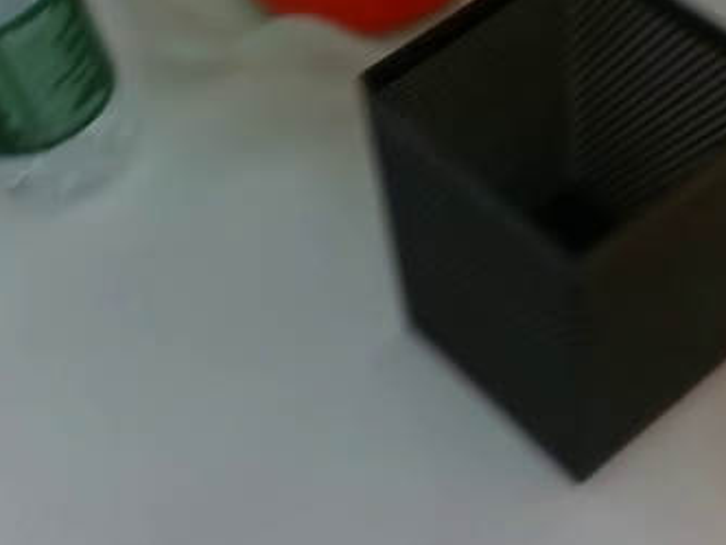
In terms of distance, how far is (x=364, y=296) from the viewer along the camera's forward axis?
39.8 centimetres

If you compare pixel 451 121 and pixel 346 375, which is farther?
pixel 346 375

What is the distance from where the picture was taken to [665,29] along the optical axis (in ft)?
1.021

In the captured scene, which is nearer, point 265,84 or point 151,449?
point 151,449

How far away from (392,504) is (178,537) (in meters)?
0.058

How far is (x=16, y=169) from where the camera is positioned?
0.412 meters

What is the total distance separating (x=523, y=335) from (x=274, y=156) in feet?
0.475

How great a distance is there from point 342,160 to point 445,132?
96 millimetres

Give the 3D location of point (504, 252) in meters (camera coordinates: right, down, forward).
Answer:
(0.031, -0.004, 0.292)

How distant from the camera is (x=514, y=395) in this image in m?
0.347

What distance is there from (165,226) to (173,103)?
0.172 feet

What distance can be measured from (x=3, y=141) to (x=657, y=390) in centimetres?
20.5

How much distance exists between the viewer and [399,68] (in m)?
0.307

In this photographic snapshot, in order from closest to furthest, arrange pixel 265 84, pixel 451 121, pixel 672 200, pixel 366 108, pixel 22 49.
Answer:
pixel 672 200, pixel 366 108, pixel 451 121, pixel 22 49, pixel 265 84

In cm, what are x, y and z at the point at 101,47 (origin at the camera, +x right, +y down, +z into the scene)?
(-8.1, -7.0, 40.9)

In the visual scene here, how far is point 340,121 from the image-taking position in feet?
1.436

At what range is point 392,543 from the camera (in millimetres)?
353

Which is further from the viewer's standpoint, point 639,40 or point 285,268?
point 285,268

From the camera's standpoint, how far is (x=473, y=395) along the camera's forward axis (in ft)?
1.231

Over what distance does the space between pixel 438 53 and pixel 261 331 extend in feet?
0.386

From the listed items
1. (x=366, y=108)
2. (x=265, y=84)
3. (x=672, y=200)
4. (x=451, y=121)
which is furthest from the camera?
(x=265, y=84)

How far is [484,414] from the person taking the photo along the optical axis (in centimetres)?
37.1

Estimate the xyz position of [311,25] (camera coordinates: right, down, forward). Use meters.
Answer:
(-0.015, -0.072, 0.384)
